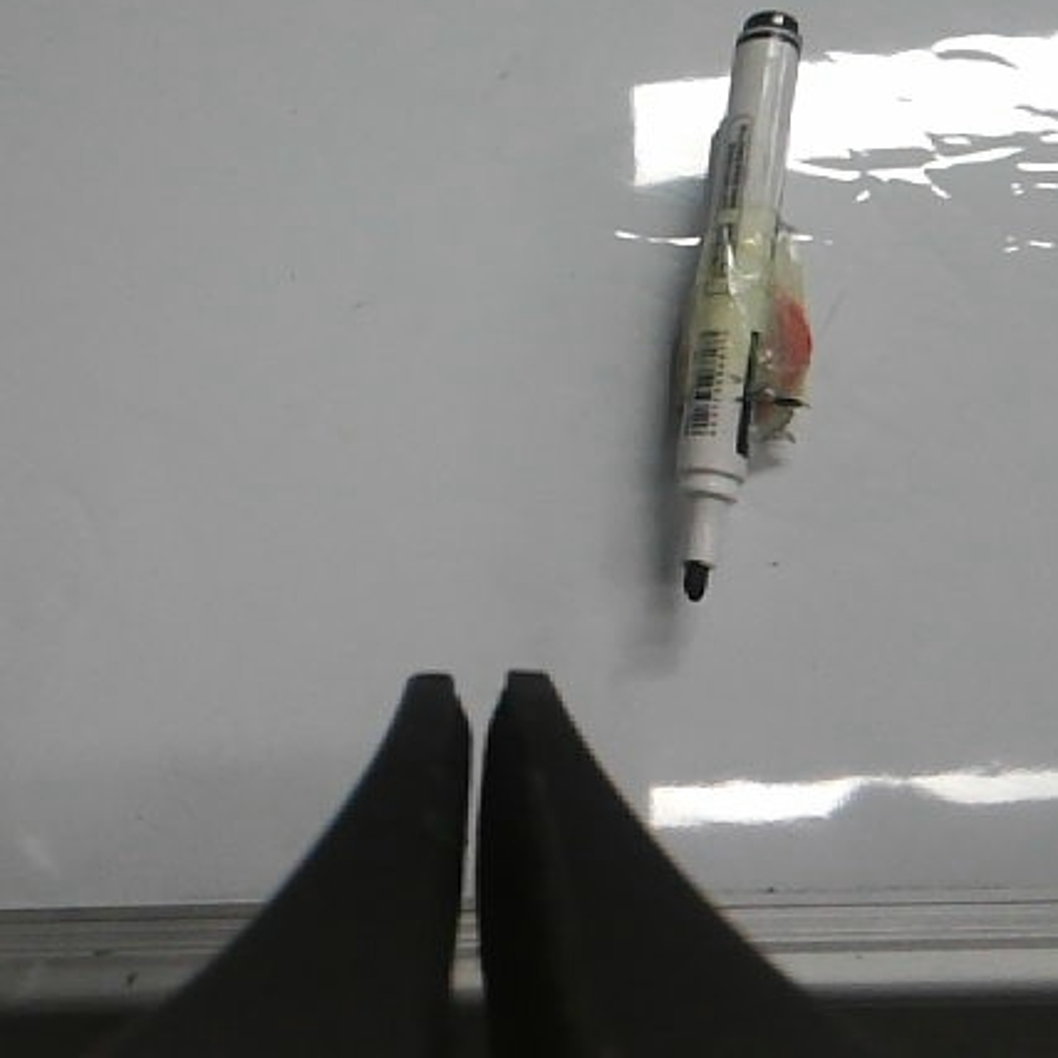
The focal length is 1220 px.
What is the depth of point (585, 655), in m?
0.262
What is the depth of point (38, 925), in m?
0.247
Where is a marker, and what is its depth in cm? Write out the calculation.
Pixel: (727, 315)
Opposite edges: (685, 590), (776, 12)
Size in the image = sqrt((776 - 685)**2 + (590 - 12)**2) = 585 px
Physical size ~ 13.3 cm
Distance from the camera = focal length * physical size / size in the image = 1220 * 13.3 / 585 = 27.7 cm
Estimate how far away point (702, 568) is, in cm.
24.9
